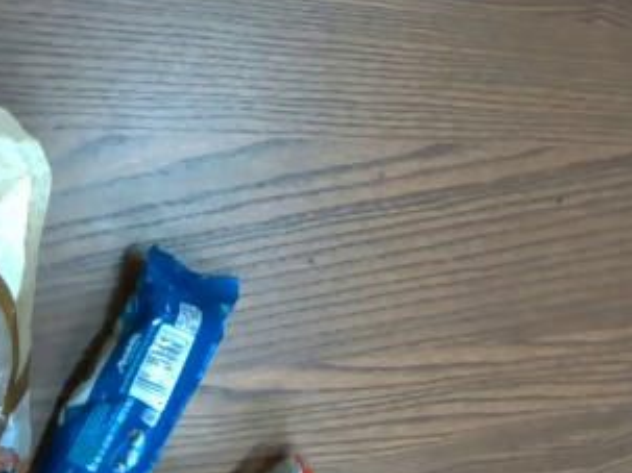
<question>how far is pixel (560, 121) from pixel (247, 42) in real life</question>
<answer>8.1 inches</answer>
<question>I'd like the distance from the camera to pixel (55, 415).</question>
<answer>12.4 inches</answer>
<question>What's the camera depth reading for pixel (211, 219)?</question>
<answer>13.5 inches</answer>
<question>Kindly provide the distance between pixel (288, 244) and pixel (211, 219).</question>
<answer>1.7 inches</answer>
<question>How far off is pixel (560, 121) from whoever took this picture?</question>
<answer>16.7 inches</answer>
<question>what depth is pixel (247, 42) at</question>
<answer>13.6 inches</answer>
